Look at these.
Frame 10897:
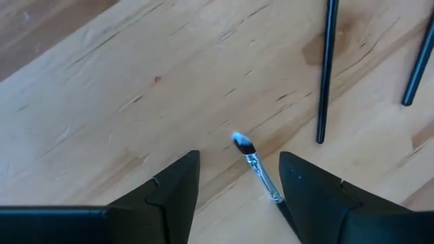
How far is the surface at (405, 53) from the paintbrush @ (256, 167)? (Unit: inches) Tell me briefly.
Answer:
4.3 in
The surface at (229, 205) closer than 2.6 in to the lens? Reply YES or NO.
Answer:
NO.
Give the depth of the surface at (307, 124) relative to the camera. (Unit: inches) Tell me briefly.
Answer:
About 4.9 in from the camera.
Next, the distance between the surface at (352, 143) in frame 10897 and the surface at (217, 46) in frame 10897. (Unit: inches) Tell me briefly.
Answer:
Somewhere around 4.3 in.
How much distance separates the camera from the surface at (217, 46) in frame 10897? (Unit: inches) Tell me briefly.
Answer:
Around 3.7 in.
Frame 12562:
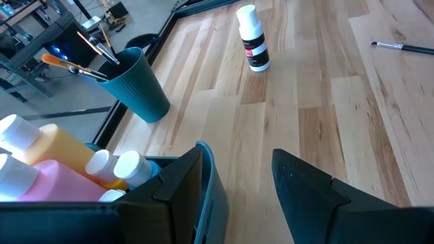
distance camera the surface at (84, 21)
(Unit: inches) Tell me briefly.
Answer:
The camera is 151.7 in from the surface at (84, 21).
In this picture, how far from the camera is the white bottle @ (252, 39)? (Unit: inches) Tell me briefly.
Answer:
I'd say 12.6 in.
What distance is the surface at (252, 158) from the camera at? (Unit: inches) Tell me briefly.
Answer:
The depth is 10.6 in.
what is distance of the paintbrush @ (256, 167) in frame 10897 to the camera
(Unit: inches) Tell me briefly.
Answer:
Looks like 4.8 in.
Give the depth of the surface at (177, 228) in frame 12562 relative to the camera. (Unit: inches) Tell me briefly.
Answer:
The depth is 2.6 in.
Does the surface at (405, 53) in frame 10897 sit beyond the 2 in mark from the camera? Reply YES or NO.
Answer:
YES.
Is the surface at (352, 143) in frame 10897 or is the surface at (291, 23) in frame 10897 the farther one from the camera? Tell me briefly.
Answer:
The farther one is the surface at (352, 143) in frame 10897.
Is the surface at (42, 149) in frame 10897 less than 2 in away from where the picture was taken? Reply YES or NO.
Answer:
NO.
